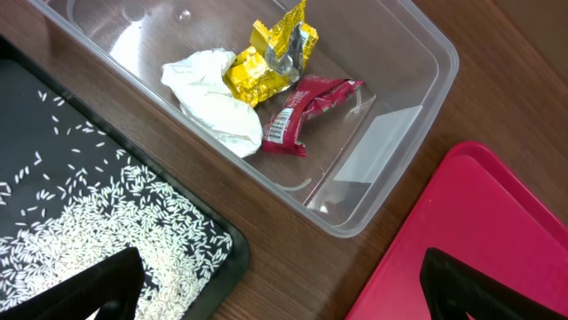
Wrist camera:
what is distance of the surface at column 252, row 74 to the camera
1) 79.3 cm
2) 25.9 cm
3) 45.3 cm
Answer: 2
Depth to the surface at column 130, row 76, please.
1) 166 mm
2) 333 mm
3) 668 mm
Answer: 1
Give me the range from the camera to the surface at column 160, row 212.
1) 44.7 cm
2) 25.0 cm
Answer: 2
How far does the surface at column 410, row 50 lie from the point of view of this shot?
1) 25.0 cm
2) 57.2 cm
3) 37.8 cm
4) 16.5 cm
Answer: 1
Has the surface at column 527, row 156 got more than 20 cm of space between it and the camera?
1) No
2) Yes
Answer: 2
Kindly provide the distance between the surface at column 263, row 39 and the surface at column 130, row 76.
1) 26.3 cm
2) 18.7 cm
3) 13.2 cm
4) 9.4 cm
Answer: 4
